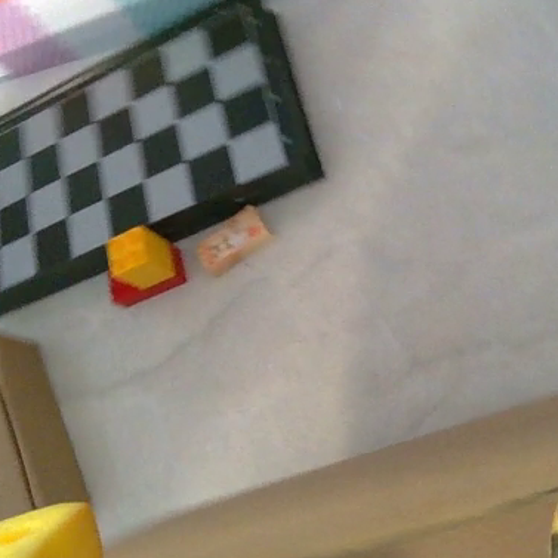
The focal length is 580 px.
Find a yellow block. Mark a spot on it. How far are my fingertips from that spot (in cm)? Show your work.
Where the fingertips would meet: at (323, 532), depth ≈ 9.3 cm
Yellow block: at (141, 262), depth ≈ 43.9 cm
Forward = object depth - fingertip depth = 43.9 - 9.3 = 34.6 cm
Right of the fingertips ≈ -13.2 cm
Down from the fingertips ≈ -7.3 cm
Total distance = sqrt(forward^2 + right^2 + down^2) = sqrt(34.6^2 + (-13.2)^2 + (-7.3)^2) = 37.7 cm
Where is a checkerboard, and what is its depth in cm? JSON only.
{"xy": [184, 129], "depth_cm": 47.4}
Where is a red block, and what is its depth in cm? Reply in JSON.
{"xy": [125, 295], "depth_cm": 48.5}
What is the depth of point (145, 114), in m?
0.492
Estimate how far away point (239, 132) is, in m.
0.455
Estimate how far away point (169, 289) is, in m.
0.493
